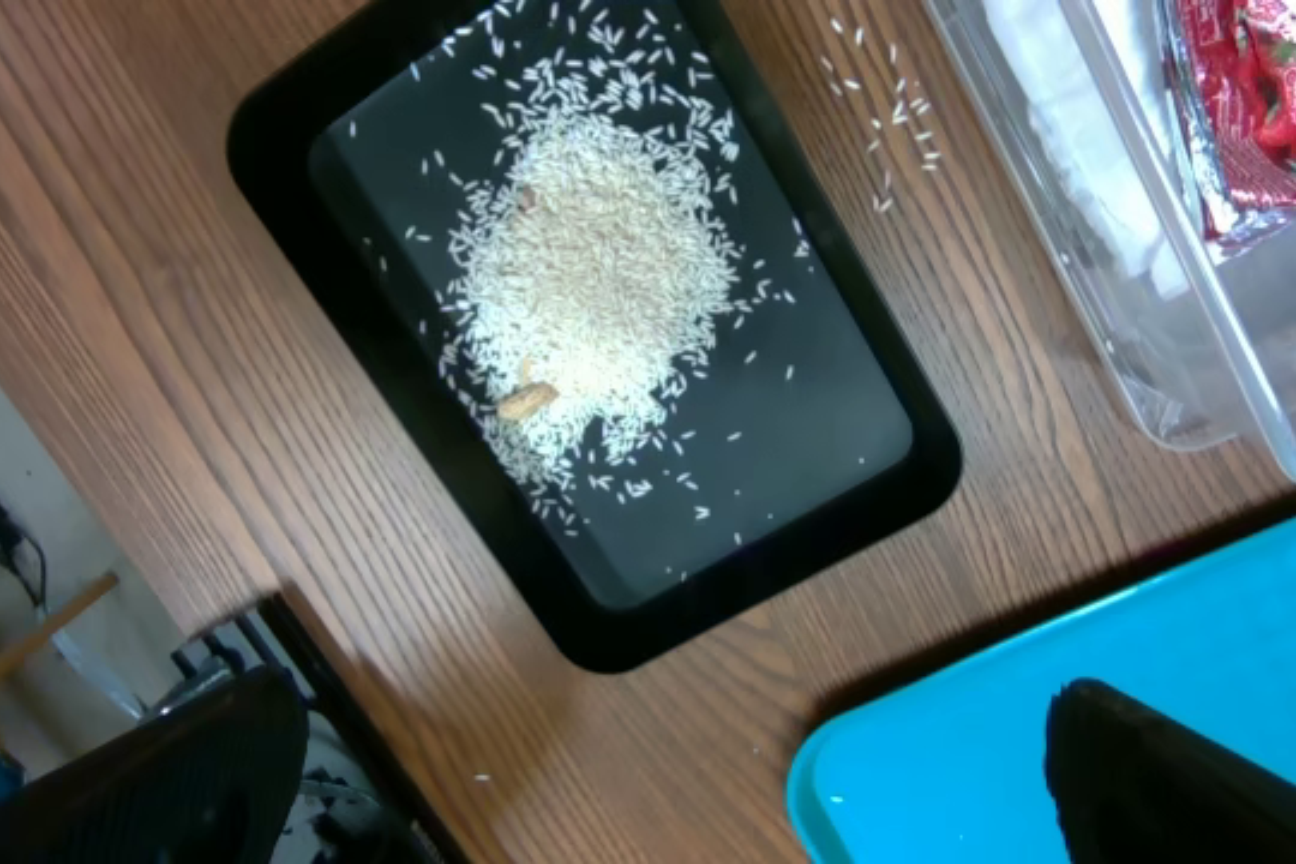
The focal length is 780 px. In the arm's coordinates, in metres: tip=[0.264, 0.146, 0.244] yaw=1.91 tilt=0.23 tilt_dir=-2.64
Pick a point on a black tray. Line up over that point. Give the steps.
Black tray: at (838, 469)
Spot straight below the gripper: (702, 383)
Offset right in the picture ≈ 0.062 m
Offset up in the picture ≈ -0.038 m
Picture right, in the arm's axes = (cos(yaw), sin(yaw)) = (cos(1.91), sin(1.91)) = (-0.333, 0.943)
Picture up, in the arm's axes = (-sin(yaw), cos(yaw)) = (-0.943, -0.333)
Move = offset right × picture right + offset up × picture up = 0.062 × (-0.333, 0.943) + (-0.038) × (-0.943, -0.333) = (0.015, 0.071) m
New position = tip + move = (0.264, 0.146) + (0.015, 0.071) = (0.279, 0.217) m
Distance to move = √(0.015² + 0.071²) = 0.073 m
Already lined up (within 0.02 m)? 0.073 ≥ 0.02, so no
